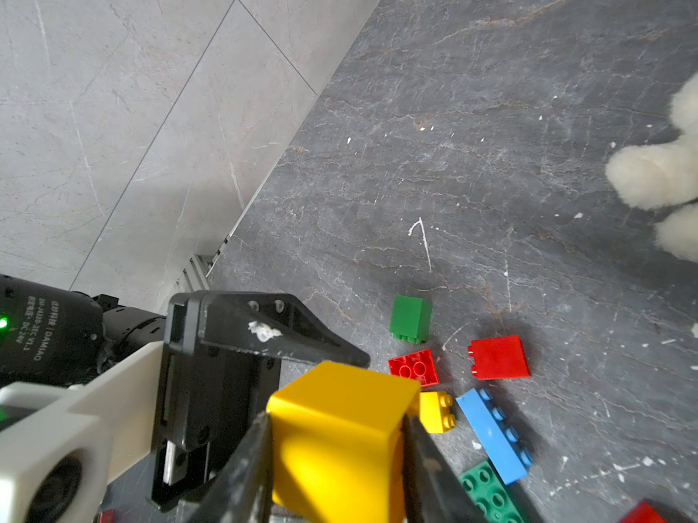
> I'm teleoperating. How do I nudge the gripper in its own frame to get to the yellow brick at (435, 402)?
right by 3.3 inches, down by 5.4 inches and forward by 4.9 inches
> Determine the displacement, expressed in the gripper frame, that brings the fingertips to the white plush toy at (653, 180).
right by 8.6 inches, up by 1.7 inches and forward by 5.9 inches
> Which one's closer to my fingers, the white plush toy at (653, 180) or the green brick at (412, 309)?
the green brick
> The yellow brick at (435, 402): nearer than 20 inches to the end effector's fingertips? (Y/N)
Y
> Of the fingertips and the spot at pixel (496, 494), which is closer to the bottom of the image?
the spot at pixel (496, 494)
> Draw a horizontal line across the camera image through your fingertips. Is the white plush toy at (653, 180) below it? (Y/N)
N
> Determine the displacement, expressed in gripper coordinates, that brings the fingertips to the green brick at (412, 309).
right by 2.7 inches, down by 3.6 inches and forward by 7.5 inches
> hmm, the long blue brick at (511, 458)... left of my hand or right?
right
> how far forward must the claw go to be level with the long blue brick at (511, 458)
about 3.0 inches
